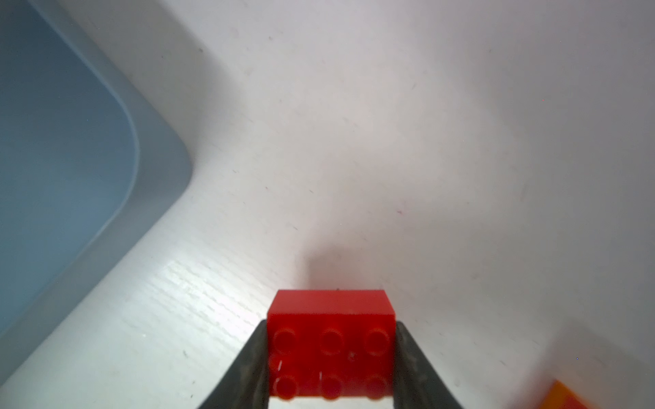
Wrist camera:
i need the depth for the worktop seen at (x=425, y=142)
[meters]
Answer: Maybe 0.118 meters.
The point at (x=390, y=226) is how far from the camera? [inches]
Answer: 4.7 inches from the camera.
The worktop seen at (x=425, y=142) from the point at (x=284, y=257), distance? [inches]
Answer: Looks like 3.6 inches.
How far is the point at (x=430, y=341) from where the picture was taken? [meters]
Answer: 0.123 meters, roughly.
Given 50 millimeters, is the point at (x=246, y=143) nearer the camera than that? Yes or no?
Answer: no
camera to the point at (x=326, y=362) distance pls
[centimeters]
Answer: Depth: 8.1 centimeters.
